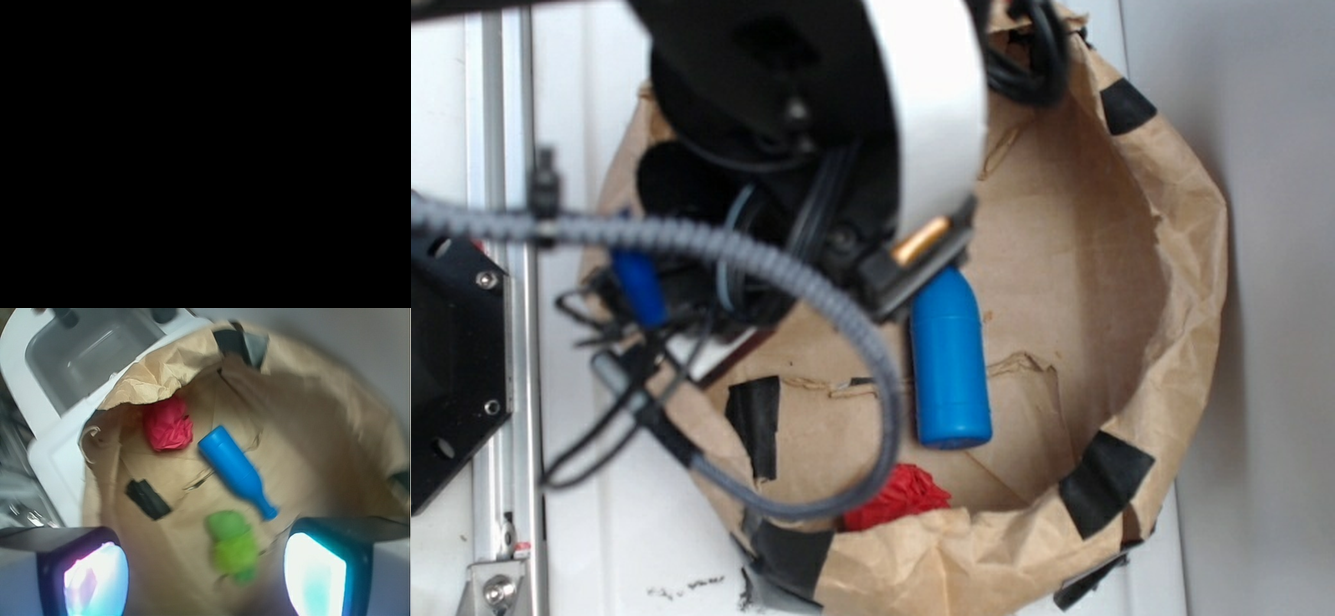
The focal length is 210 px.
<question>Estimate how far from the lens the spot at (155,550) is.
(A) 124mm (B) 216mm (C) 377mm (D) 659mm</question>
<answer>(B) 216mm</answer>
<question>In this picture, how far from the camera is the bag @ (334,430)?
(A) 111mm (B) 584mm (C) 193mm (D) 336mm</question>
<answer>(C) 193mm</answer>
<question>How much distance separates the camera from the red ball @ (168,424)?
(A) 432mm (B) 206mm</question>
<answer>(B) 206mm</answer>
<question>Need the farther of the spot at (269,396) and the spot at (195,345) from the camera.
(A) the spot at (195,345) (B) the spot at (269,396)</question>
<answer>(B) the spot at (269,396)</answer>
